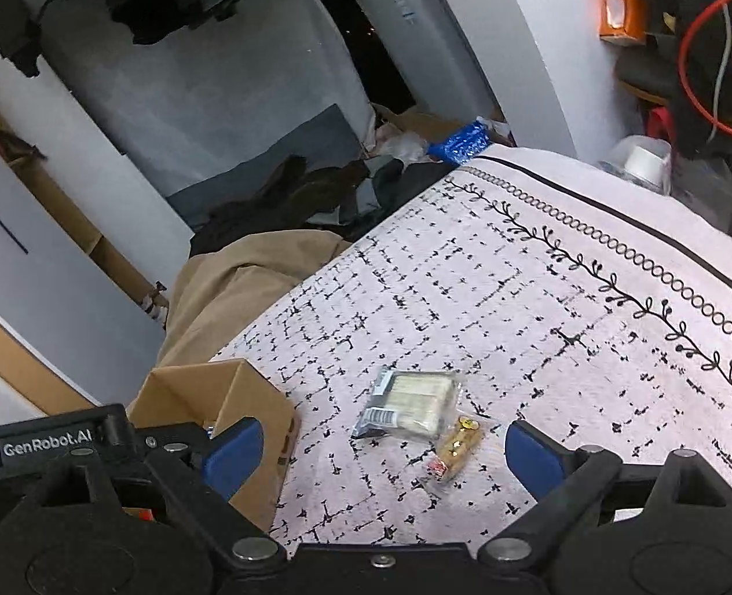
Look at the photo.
depth reading for the surface at (185, 65):
1574 millimeters.
depth reading for the surface at (174, 307):
1066 millimeters.
depth reading for the surface at (106, 526):
53 millimeters.
depth reading for the surface at (459, 339):
370 millimeters.
depth reading for the surface at (619, 311):
295 millimeters.
